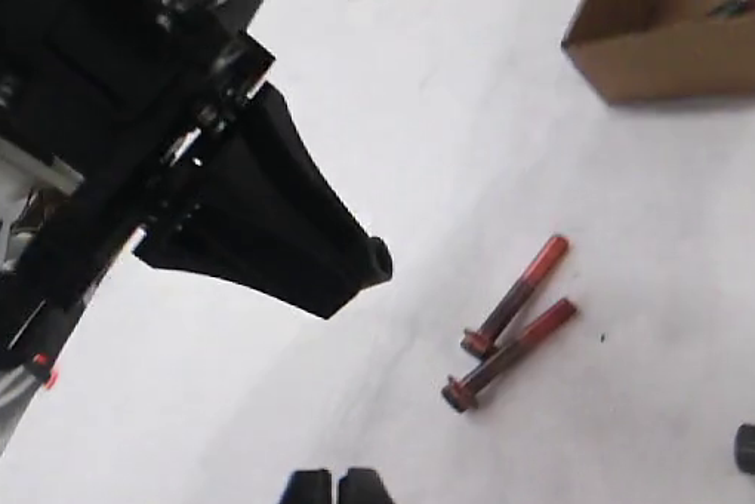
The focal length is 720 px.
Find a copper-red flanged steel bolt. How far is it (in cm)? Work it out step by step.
Location: (477, 341)
Edge pixels: (471, 354), (556, 235)
Size in pixels = √((556 - 471)² + (354 - 235)²) = 146 px
Real size ≈ 6.9 cm
Distance from the camera = focal length · real size / size in pixels = 720 · 6.9 / 146 = 34.0 cm
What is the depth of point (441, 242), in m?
0.401
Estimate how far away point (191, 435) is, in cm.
47.7
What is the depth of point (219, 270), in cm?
22.8
